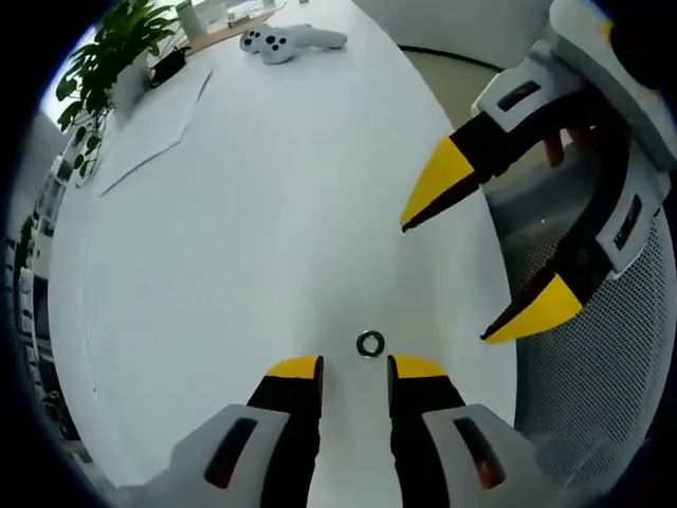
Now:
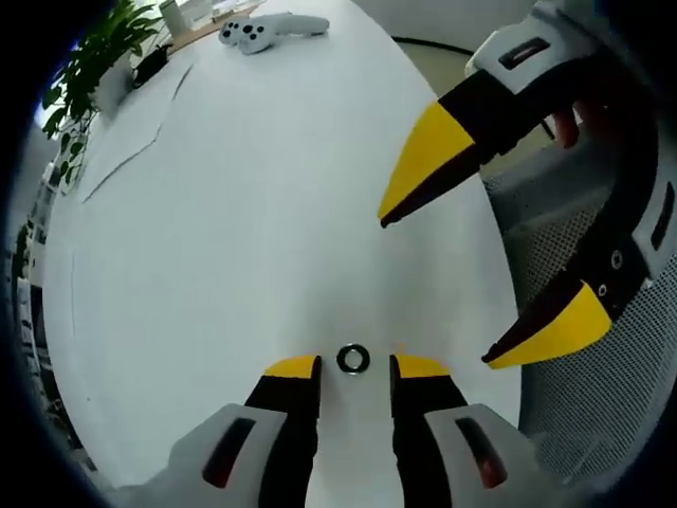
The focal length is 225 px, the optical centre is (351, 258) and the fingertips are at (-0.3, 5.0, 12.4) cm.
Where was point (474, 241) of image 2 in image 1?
[475, 246]
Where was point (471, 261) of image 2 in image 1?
[471, 263]
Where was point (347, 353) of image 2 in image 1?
[364, 338]
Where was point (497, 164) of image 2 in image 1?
[495, 182]
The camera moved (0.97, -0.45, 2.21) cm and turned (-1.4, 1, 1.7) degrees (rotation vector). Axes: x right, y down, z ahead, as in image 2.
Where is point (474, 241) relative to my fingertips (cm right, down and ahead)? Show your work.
Match in image 1: (475, 246)
Lens distortion: too large to triangulate
Depth ≈ 14.2 cm
Right of the camera ≈ 8.7 cm
Down from the camera ≈ -1.2 cm
From the fingertips = (right, down, depth) - fingertips = (8.7, -1.2, 14.2) - (-0.3, 5.0, 12.4) = (9.0, -6.2, 1.8) cm
Between the fingers? no
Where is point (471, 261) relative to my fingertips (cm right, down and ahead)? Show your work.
Match in image 1: (471, 263)
Lens distortion: small
Corrected for the turn = (471, 263) rotated by (1.4, -1, -1.7) degrees = (466, 254)
Parallax in y = 254 - 261 = -7 px, too small to triangulate
Depth ≈ 13.9 cm
Right of the camera ≈ 8.2 cm
Down from the camera ≈ 0.3 cm
From the fingertips = (right, down, depth) - fingertips = (8.2, 0.3, 13.9) - (-0.3, 5.0, 12.4) = (8.5, -4.7, 1.5) cm
Between the fingers? no
